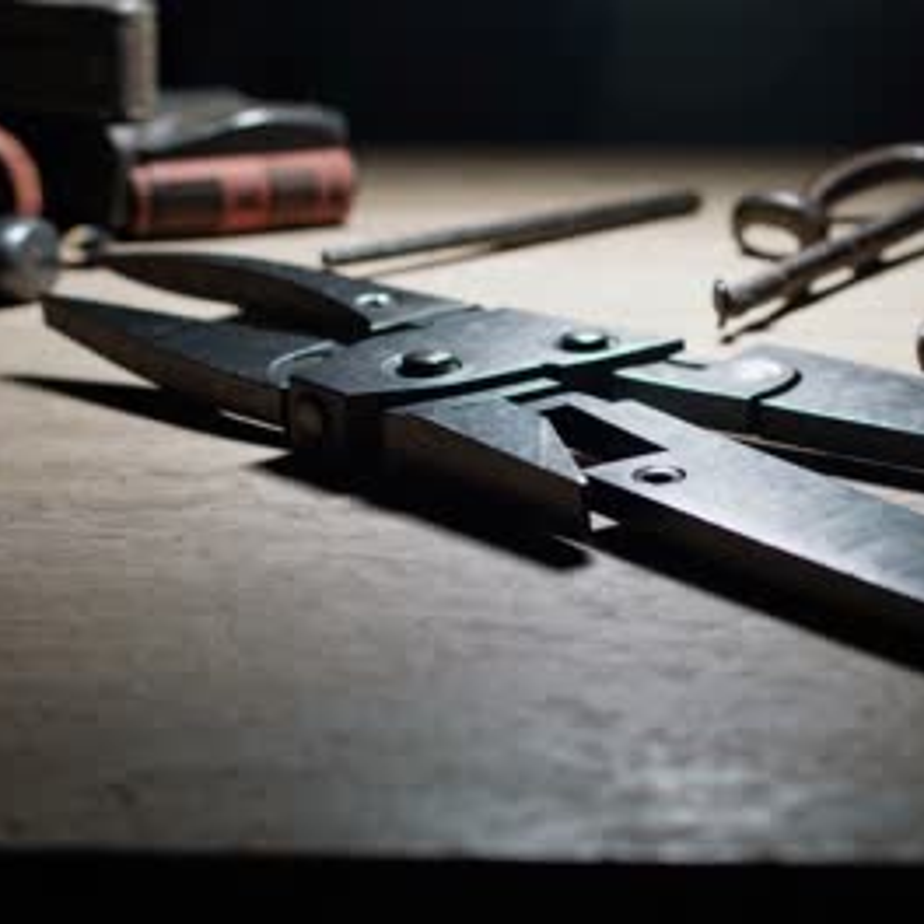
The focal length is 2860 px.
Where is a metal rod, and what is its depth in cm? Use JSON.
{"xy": [526, 229], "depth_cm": 98.0}
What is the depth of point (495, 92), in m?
1.23
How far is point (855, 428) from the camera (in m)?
0.74
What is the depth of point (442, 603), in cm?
69.0
